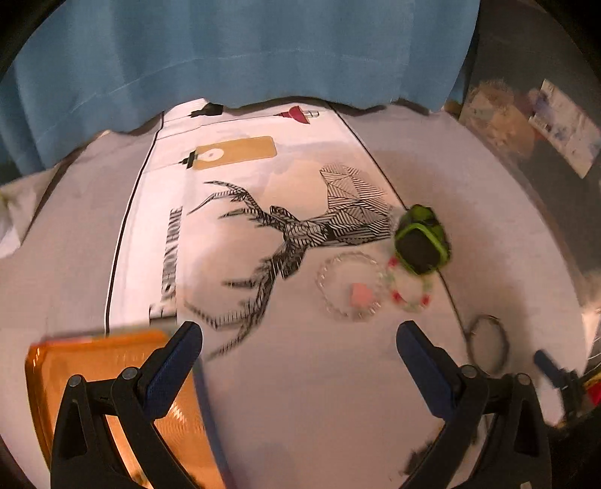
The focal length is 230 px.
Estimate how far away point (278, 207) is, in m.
0.230
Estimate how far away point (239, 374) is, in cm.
14.8
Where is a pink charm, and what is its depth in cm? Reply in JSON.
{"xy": [361, 296], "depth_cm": 18.4}
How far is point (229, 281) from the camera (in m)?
0.186
